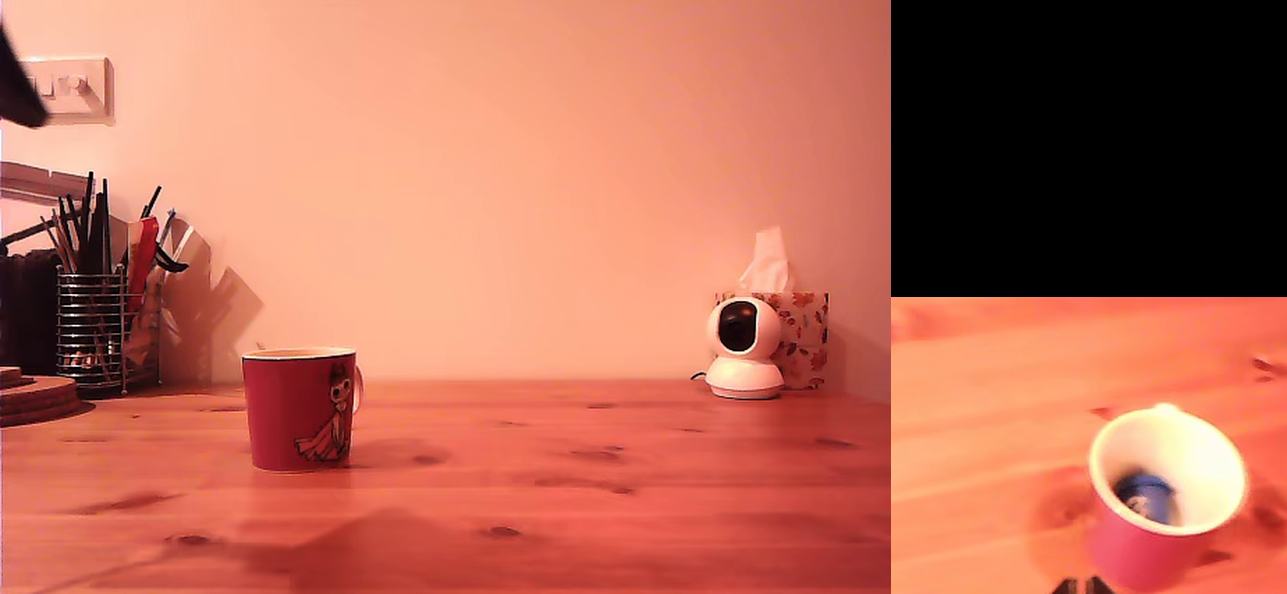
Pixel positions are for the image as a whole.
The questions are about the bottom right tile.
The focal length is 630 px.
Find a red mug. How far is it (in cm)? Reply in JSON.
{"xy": [1163, 496], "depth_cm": 38.5}
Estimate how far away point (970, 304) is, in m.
0.536
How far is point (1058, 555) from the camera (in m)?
0.393
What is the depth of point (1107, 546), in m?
0.358
